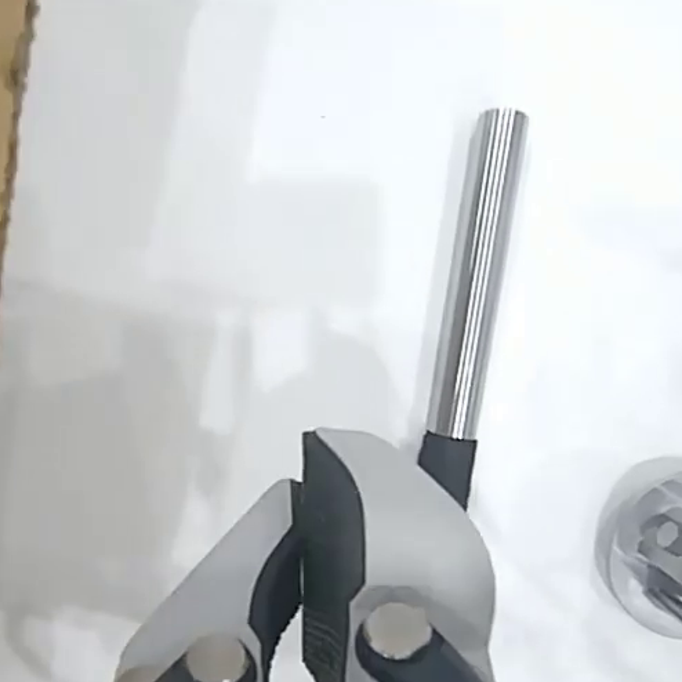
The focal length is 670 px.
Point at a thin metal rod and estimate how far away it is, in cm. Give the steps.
Pixel: (497, 145)
Endpoints: (448, 436), (504, 108)
Size in pixels = √((504 - 448)² + (436 - 108)²) = 333 px
Physical size ≈ 10.7 cm
Depth = focal length × physical size / size in pixels = 670 × 10.7 / 333 = 21.5 cm
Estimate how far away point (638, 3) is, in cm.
21.3
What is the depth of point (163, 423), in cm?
24.7
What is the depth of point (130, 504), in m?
0.253
